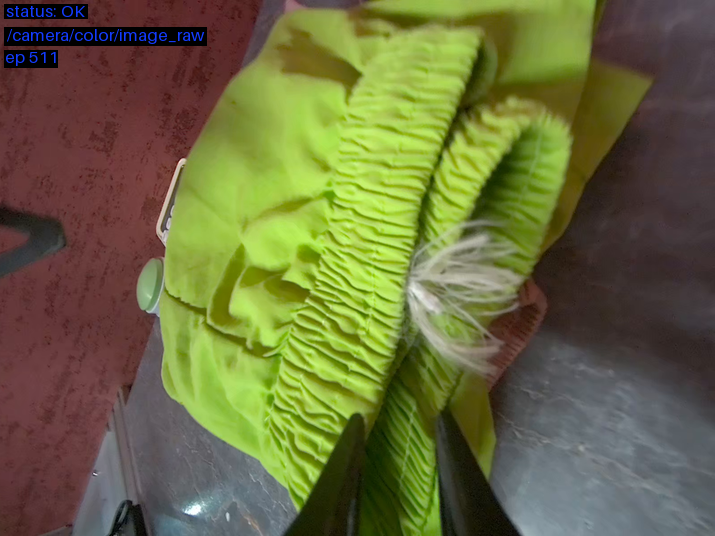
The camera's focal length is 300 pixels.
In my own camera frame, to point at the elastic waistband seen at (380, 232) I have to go up.
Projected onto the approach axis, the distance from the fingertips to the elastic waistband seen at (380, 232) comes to 3.8cm.
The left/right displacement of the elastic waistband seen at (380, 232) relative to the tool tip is 0.4cm left.
